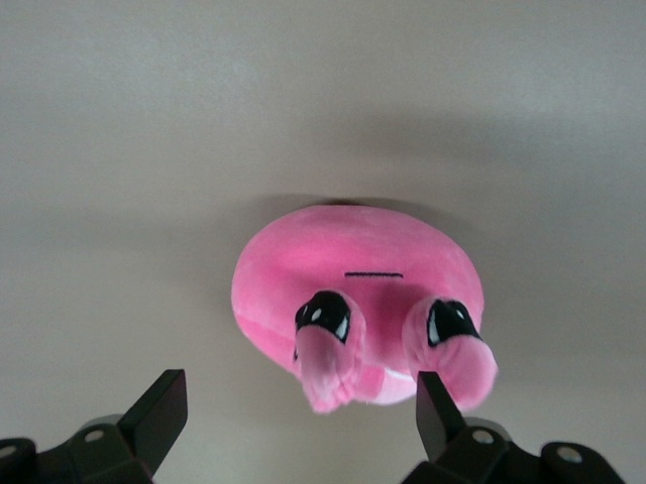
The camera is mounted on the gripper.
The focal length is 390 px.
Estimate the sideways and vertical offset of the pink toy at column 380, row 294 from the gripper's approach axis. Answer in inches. right by 1.6 inches; up by 1.1 inches
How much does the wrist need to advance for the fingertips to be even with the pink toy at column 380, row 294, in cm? 6.7 centimetres
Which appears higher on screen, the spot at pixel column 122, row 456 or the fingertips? the fingertips
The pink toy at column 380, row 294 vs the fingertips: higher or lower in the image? higher
